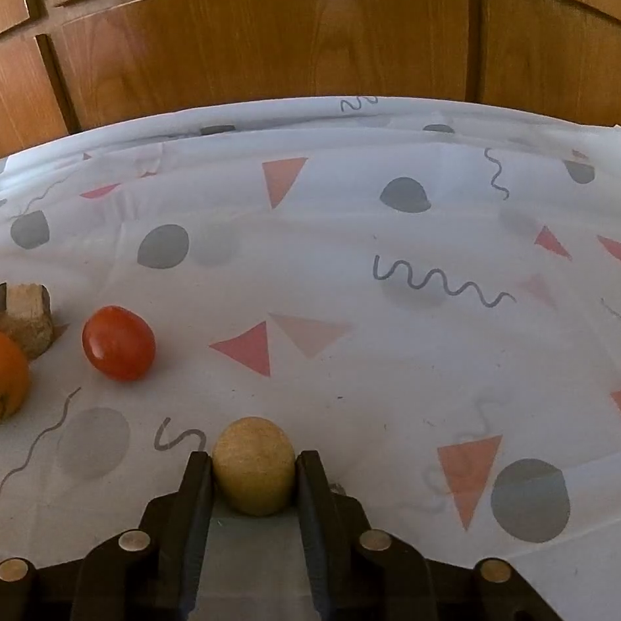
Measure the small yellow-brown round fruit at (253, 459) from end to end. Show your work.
Real size ~ 2.9 cm
Edges: (252, 417), (255, 515)
Size in the image = sqrt((255 - 252)**2 + (515 - 417)**2) = 98 px
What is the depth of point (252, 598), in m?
0.098
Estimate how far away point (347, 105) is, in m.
0.284
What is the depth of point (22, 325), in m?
0.155
